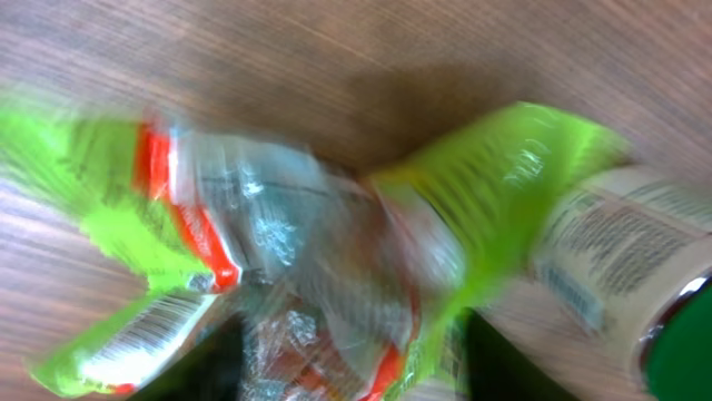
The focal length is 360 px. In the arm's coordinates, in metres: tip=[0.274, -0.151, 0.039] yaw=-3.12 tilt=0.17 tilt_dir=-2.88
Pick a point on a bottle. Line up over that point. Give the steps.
Bottle: at (624, 256)
Where the gripper would land: (334, 242)
Gap right in the image ~ 0.087 m
Gap up in the image ~ 0.008 m, after correcting for the viewing angle (in raw pixels, the point is below the landing spot)
Image right, in the arm's axes = (cos(yaw), sin(yaw)) = (cos(-3.12), sin(-3.12)) = (-1.000, -0.022)
Image up, in the arm's axes = (-sin(yaw), cos(yaw)) = (0.022, -1.000)
Move = gap right * image right + gap up * image up = 0.087 * (-1.000, -0.022) + 0.008 * (0.022, -1.000) = (-0.087, -0.010) m
Target = tip + move = (0.274, -0.151) + (-0.087, -0.010) = (0.187, -0.161) m
Length of the move = sqrt((-0.087)**2 + (-0.010)**2) = 0.088 m
Lined up before moving (within 0.02 m)? 0.088 >= 0.02, so no
